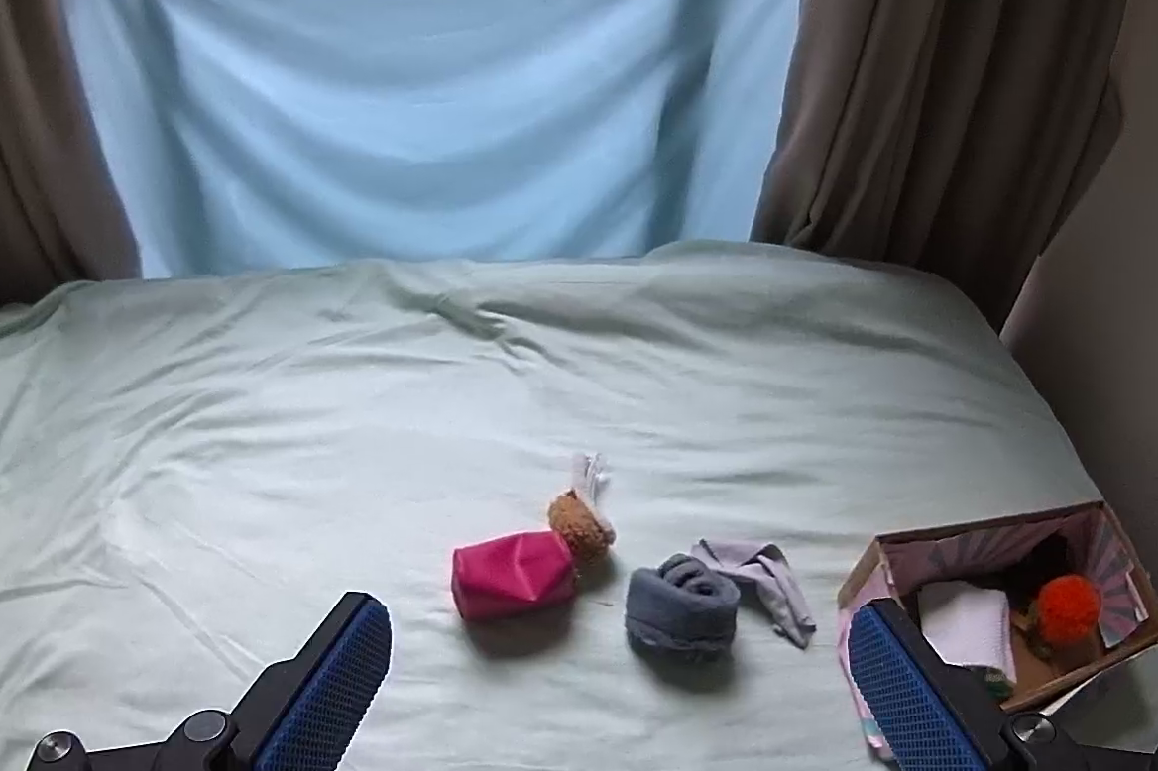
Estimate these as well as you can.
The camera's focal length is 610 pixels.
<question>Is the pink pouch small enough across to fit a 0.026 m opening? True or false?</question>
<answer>false</answer>
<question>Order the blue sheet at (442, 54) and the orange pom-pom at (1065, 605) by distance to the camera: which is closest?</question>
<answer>the orange pom-pom</answer>
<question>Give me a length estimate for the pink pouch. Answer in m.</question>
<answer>0.097 m</answer>
